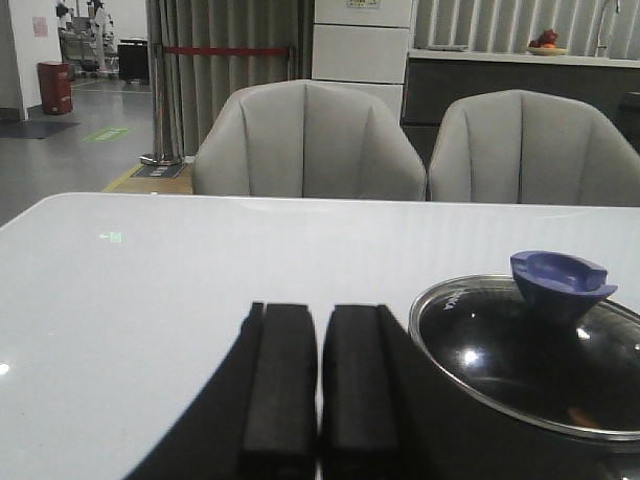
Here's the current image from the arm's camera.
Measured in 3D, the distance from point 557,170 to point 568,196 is 6.1 centimeters.
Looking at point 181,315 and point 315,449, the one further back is point 181,315.
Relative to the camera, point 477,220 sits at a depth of 81.8 centimeters.
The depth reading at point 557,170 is 116.2 centimeters.
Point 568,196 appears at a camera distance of 116.2 centimeters.
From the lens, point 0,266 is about 59.1 centimeters away.
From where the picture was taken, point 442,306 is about 38.5 centimeters away.
